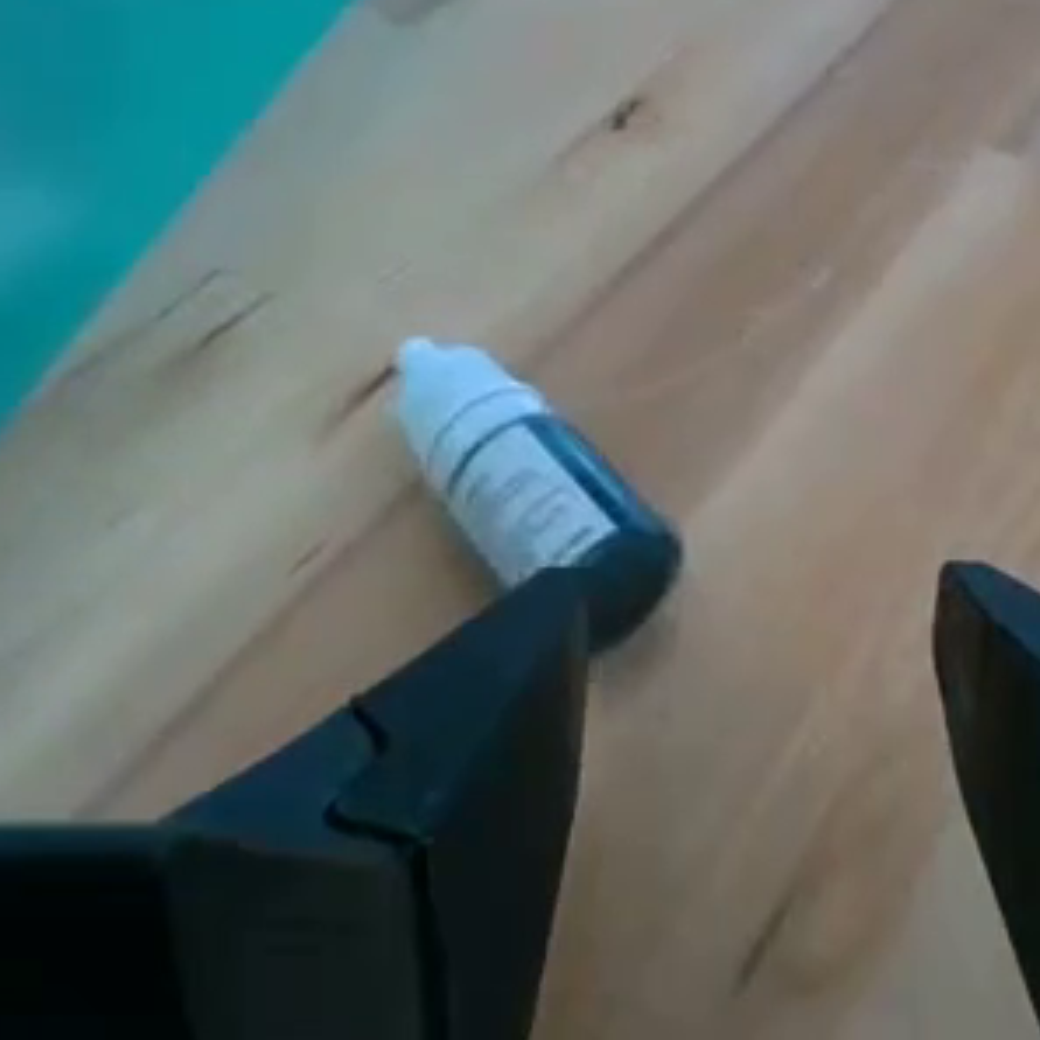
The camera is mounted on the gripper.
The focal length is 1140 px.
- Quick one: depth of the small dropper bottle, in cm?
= 13
